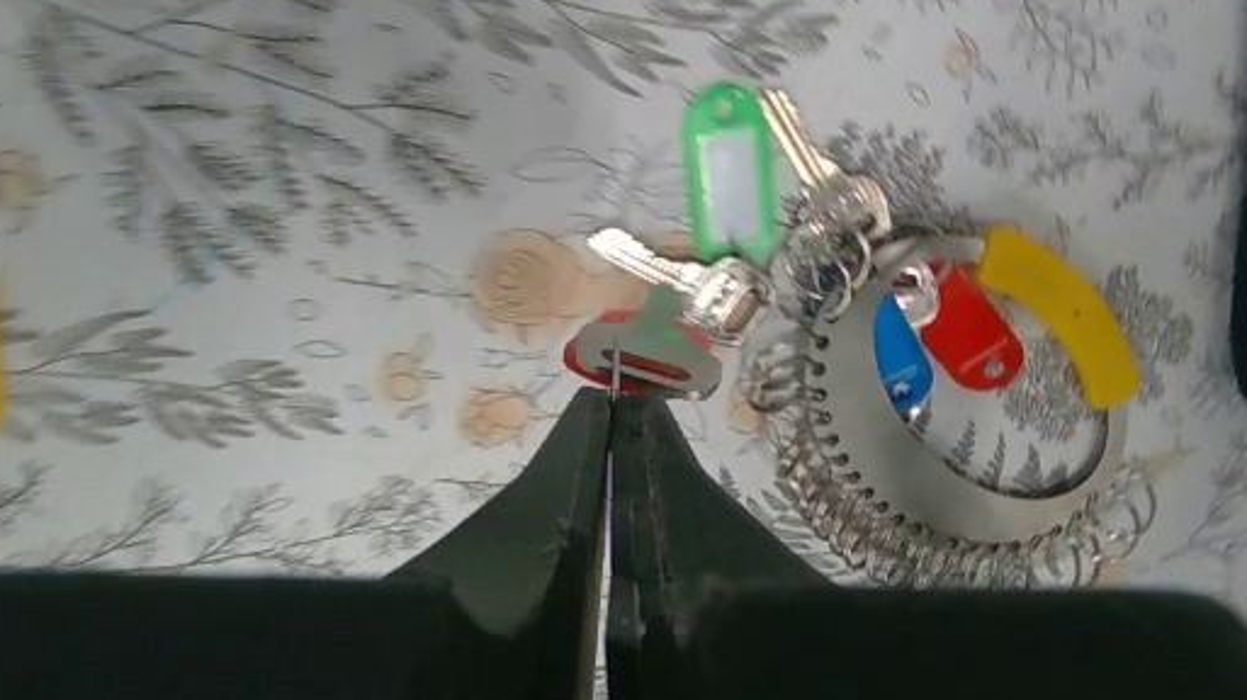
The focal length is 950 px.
Let's figure out how wide the green-tagged key is.
(A) 2.4 cm (B) 1.2 cm (C) 4.8 cm
(A)

Give an estimate of the overall length of the green-tagged key.
(A) 2.4 cm (B) 4.6 cm (C) 1.3 cm
(B)

Determine the distance from the red tag seen at (973, 343) to the green-tagged key seen at (730, 151).
(A) 18.0 cm (B) 65.6 cm (C) 34.3 cm (D) 9.4 cm
(D)

Distance of the red tag seen at (973, 343) from the lens?
(A) 50.2 cm (B) 8.2 cm (C) 27.4 cm (D) 15.0 cm
(C)

How far back from the lens is the green-tagged key?
(A) 24.6 cm (B) 50.5 cm
(A)

